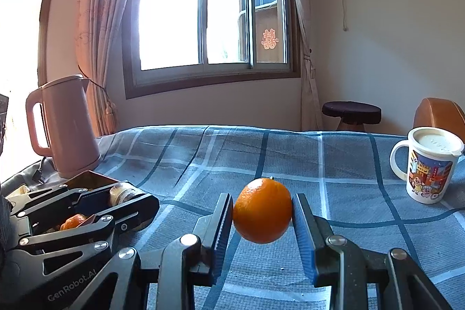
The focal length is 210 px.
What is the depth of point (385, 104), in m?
2.029
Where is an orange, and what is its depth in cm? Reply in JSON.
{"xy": [262, 209], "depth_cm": 11.0}
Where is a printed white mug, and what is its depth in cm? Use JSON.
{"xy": [435, 150], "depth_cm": 21.7}
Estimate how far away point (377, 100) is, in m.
2.084
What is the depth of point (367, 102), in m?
2.160
